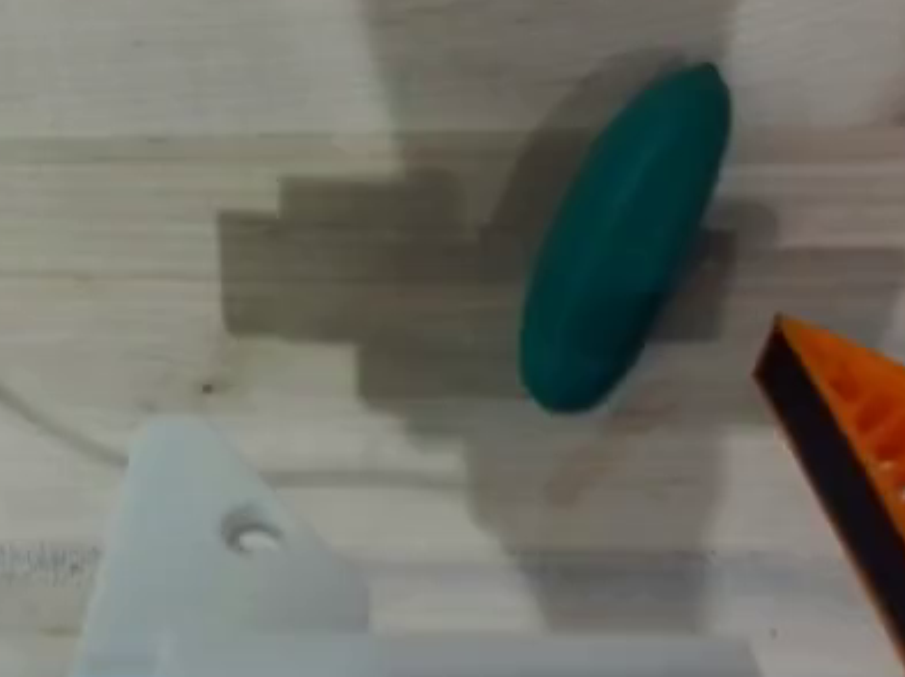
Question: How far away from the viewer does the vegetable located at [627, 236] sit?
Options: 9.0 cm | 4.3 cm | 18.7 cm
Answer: 18.7 cm

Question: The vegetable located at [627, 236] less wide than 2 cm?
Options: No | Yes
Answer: No

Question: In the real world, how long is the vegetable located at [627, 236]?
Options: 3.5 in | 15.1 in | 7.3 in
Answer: 3.5 in

